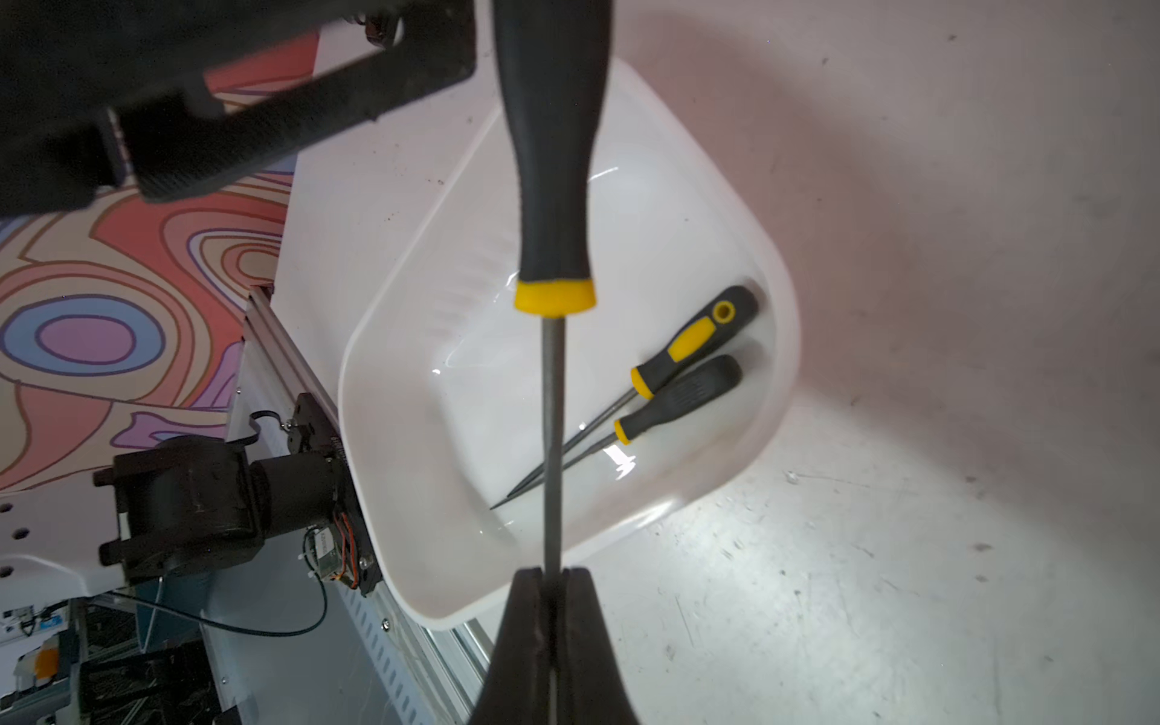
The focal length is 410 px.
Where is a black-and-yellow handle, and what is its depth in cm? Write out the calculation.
Location: (731, 310)
Opposite edges: (637, 391), (752, 293)
Size in pixels = √((752 - 637)² + (391 - 293)²) = 151 px
Actual size ≈ 6.2 cm
Depth = focal length · actual size / size in pixels = 410 · 6.2 / 151 = 16.8 cm
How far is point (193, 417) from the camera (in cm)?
58.0
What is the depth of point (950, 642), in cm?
13.8
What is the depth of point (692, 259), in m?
0.188
